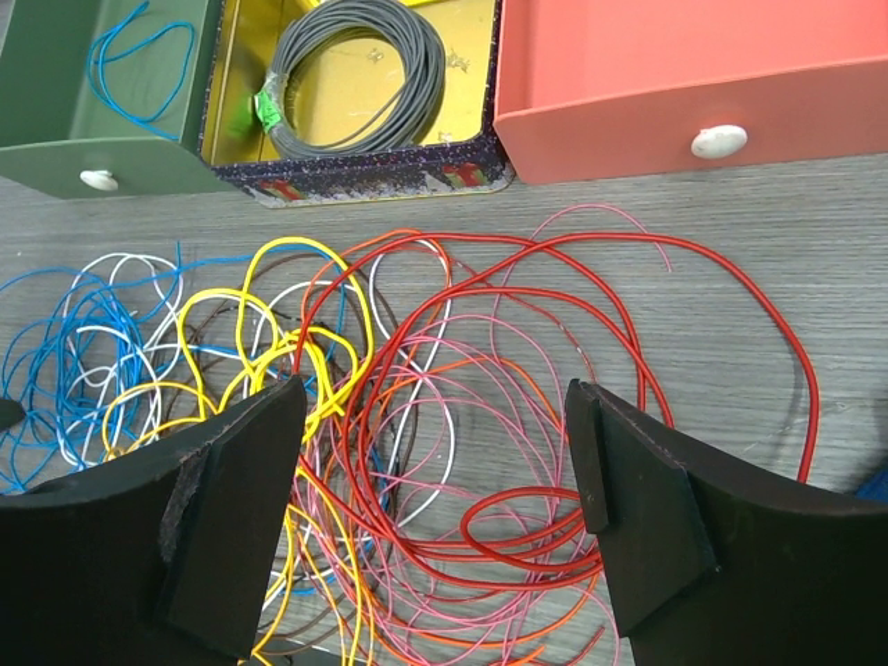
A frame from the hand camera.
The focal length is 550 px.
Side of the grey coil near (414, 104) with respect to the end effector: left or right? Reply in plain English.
Left!
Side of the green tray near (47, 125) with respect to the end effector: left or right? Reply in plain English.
Left!
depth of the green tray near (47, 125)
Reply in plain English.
About 40.1 cm from the camera.
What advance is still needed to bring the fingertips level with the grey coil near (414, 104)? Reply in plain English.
Looks like 21.3 cm.
